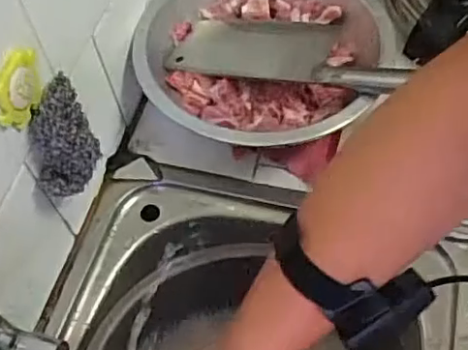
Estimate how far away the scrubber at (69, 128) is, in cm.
50.2
